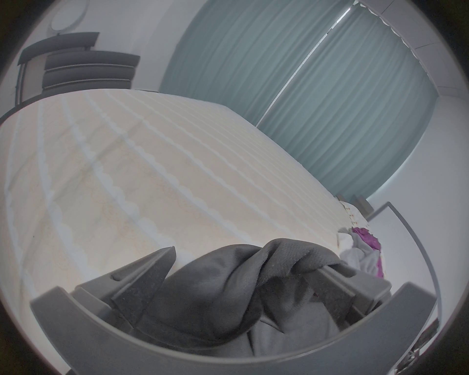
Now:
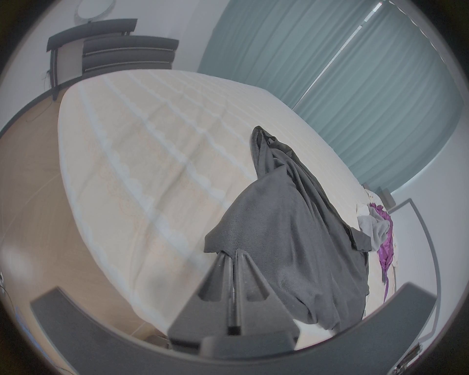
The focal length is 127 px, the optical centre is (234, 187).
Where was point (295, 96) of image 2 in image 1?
[259, 111]
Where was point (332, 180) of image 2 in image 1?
[305, 214]
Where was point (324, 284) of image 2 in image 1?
out of view
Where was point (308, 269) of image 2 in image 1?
out of view
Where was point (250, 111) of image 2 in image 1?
[177, 133]
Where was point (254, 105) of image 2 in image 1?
[194, 122]
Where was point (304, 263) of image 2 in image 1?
out of view
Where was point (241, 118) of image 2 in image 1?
[149, 149]
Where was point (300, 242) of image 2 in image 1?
out of view
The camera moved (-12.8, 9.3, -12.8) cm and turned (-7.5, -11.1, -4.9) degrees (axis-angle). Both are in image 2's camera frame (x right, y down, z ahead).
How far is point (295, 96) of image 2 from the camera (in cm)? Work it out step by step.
Same point in image 1: (259, 111)
Lens distortion: too large to triangulate
Depth ~ 116.4 cm
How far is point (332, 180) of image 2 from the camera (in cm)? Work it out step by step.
Same point in image 1: (305, 214)
Lens distortion: too large to triangulate
Depth ~ 44.8 cm
